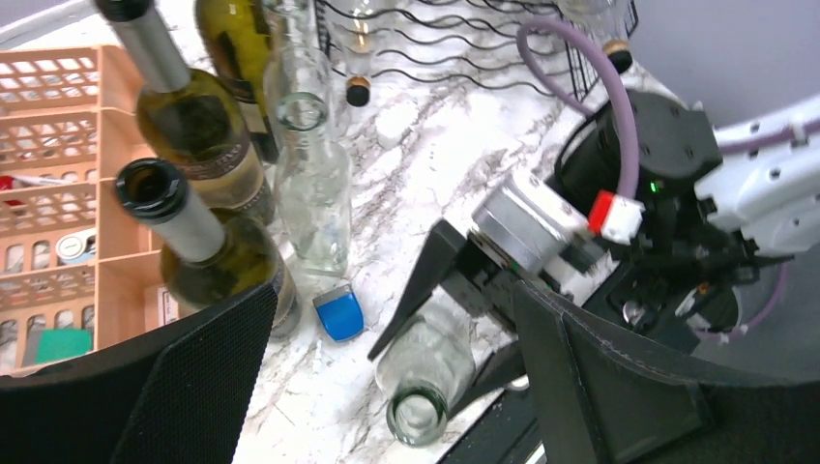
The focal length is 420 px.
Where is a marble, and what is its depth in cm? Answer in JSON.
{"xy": [436, 139], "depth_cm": 55.6}
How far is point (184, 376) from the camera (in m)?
0.090
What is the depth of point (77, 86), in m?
0.471
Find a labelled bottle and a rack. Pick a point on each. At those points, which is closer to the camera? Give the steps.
Labelled bottle: at (220, 258), depth ≈ 24.9 cm
Rack: at (445, 39), depth ≈ 61.5 cm
Compare the depths: 24.9 < 61.5
Answer: labelled bottle
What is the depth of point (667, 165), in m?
0.222
